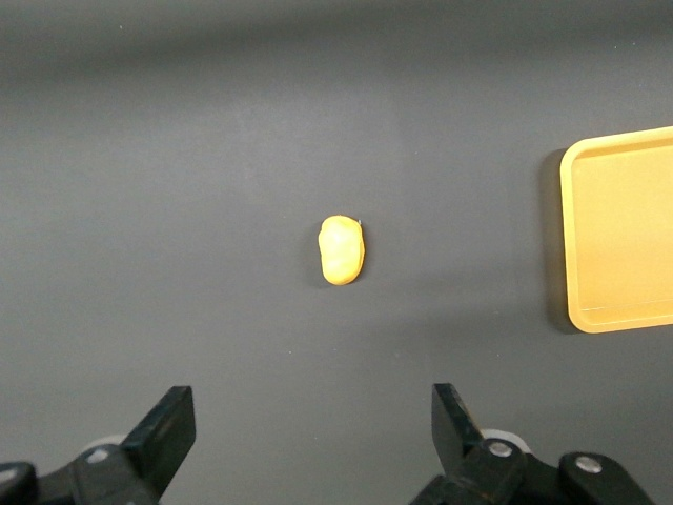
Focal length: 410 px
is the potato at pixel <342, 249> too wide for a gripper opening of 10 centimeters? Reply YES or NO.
NO

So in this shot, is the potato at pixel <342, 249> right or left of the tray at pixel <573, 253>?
left

